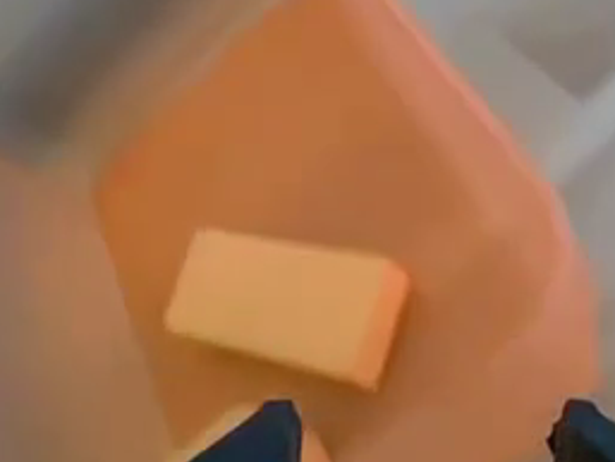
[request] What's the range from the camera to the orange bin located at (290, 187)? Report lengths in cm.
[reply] 23.2cm
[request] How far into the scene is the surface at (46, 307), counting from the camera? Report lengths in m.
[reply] 0.233m
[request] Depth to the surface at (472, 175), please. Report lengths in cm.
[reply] 20.1cm
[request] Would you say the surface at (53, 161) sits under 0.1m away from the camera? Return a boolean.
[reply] False
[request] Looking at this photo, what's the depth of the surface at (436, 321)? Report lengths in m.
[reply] 0.189m
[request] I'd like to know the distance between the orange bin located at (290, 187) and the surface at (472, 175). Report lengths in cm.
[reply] 5.7cm
